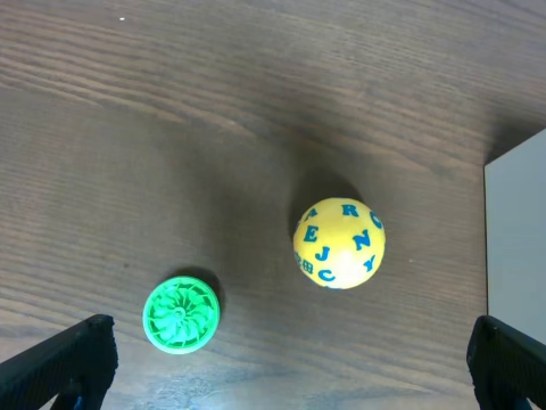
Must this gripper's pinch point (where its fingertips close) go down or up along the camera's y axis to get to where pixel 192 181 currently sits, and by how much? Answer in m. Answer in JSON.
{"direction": "up", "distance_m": 0.053}

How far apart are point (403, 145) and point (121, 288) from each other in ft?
0.875

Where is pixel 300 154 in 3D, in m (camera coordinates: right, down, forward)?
(0.025, -0.044, 0.324)

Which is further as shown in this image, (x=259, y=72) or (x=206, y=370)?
(x=259, y=72)

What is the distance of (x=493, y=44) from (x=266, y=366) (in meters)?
0.384

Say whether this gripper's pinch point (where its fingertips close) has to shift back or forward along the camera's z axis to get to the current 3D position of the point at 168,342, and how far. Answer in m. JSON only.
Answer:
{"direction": "forward", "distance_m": 0.155}

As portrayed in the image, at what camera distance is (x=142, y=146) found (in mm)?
315

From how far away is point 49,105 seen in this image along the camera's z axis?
12.59 inches

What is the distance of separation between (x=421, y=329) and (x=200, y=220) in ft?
0.646

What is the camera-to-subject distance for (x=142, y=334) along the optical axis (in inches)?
10.80

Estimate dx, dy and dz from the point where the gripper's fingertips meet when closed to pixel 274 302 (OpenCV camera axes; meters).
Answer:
(-0.001, 0.042, 0.192)

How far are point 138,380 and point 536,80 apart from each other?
1.499 feet

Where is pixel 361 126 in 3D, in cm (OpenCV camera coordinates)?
(8.1, -7.1, 33.5)

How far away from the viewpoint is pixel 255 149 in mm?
322

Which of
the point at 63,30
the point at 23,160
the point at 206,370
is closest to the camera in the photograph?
the point at 206,370

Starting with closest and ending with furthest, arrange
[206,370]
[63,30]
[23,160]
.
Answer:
1. [206,370]
2. [23,160]
3. [63,30]

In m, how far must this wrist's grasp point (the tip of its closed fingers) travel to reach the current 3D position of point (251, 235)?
0.207

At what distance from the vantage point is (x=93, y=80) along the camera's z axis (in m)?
0.329

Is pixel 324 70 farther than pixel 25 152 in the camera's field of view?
Yes

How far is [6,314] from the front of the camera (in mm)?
272

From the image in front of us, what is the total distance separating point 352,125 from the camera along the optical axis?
335 mm

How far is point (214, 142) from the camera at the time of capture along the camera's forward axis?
0.321 meters

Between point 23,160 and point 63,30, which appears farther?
point 63,30

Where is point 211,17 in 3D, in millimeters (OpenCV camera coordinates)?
(-60, -181, 357)

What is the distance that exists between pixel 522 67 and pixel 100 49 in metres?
0.415

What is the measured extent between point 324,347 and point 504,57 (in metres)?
0.341

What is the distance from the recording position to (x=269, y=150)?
32.2cm
